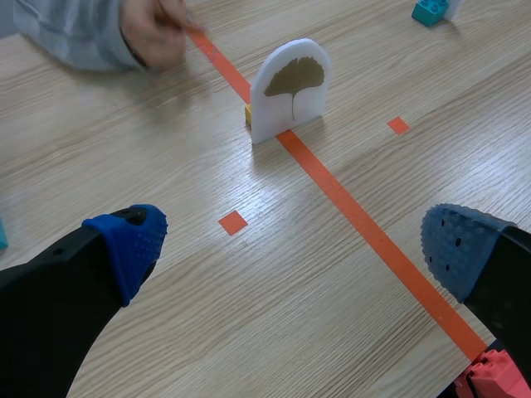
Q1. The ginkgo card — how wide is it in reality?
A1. 83 millimeters.

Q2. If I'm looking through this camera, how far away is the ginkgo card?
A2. 304 millimeters.

